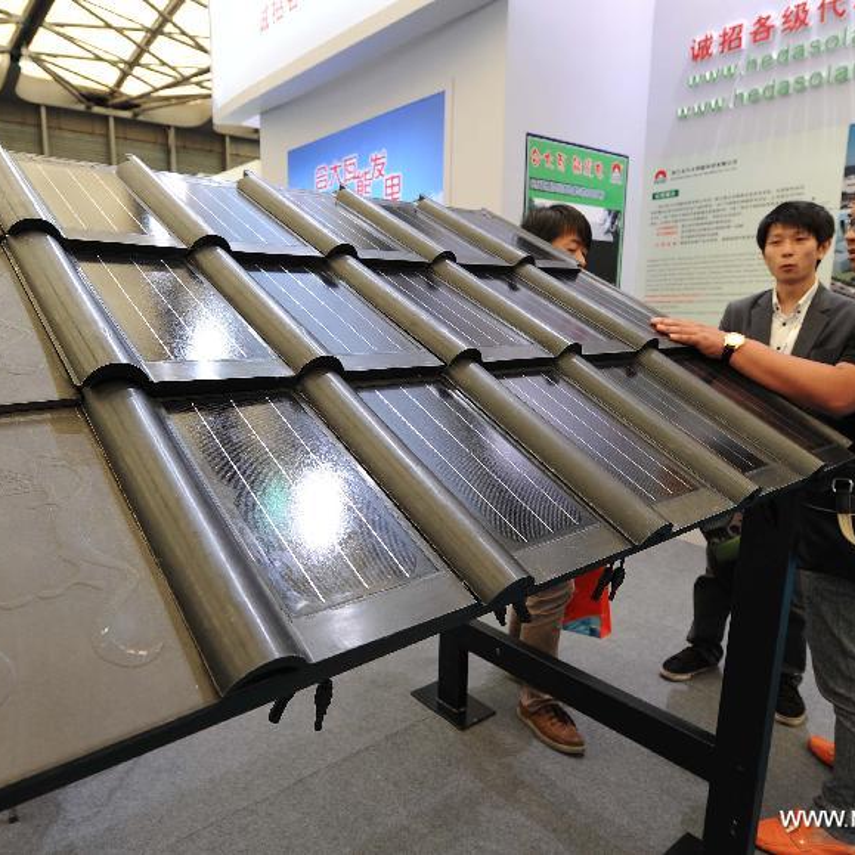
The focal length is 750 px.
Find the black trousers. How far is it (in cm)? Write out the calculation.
Location: (719, 613)
Endpoints: (694, 591), (808, 656)
Apparent size = √((808 - 694)² + (656 - 591)²) = 131 px
Actual size ≈ 41.6 cm
Distance = focal length × actual size / apparent size = 750 × 41.6 / 131 = 238.2 cm
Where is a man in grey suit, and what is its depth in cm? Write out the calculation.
Location: (795, 335)
Endpoints: (777, 716), (808, 203)
Apparent size = √((808 - 777)² + (716 - 203)²) = 514 px
Actual size ≈ 141.3 cm
Distance = focal length × actual size / apparent size = 750 × 141.3 / 514 = 206.2 cm
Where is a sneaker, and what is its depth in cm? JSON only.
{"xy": [830, 761], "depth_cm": 197.7}
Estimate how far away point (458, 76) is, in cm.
312.7
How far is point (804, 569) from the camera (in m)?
1.580
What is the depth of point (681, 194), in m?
3.300
